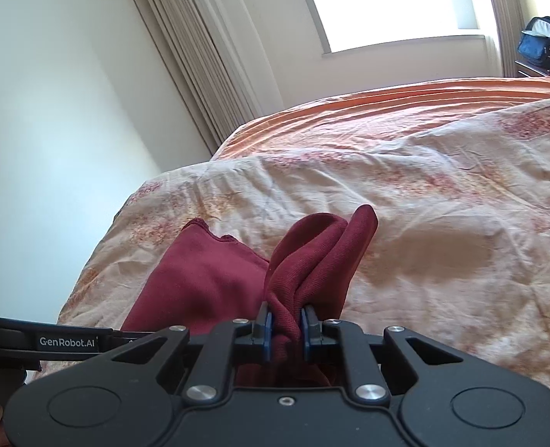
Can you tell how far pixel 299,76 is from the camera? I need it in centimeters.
about 231.8 cm
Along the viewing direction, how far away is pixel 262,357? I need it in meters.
about 0.092 m
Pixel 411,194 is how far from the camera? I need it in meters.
about 0.418 m
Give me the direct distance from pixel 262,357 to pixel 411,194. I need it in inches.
about 15.9 in
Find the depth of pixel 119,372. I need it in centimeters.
about 5.8 cm
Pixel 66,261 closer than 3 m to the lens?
yes
